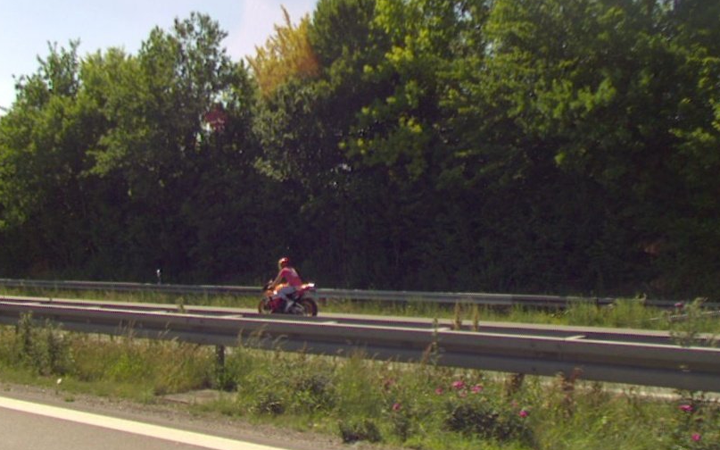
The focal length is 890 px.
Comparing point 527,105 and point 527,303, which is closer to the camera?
point 527,303

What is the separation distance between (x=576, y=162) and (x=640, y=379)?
888 inches

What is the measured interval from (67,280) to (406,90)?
2217 cm

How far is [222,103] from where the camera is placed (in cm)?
4249

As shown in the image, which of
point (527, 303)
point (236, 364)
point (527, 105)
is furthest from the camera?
point (527, 105)

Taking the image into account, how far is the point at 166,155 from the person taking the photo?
39340mm

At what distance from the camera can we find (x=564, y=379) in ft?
24.9

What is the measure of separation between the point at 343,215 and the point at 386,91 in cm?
507

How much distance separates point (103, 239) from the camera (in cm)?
4387

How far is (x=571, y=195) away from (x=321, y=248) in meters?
11.7

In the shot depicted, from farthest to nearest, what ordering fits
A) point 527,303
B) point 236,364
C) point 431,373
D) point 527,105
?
point 527,105 → point 527,303 → point 236,364 → point 431,373

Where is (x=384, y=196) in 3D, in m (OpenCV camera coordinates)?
(0.83, -1.04, 33.96)

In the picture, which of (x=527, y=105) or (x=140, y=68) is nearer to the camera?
(x=527, y=105)

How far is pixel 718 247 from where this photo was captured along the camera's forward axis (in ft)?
94.6

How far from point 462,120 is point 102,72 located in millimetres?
26202

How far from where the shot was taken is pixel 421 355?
785cm

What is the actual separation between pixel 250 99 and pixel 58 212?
554 inches

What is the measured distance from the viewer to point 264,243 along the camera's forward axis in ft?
126

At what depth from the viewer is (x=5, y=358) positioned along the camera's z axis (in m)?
11.1

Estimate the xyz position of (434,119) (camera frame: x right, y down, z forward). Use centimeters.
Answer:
(279, -395, 3484)

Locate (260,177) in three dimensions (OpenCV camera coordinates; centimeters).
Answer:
(-449, -209, 3960)

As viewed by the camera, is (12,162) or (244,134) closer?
(244,134)

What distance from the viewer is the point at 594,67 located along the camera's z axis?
30.2m
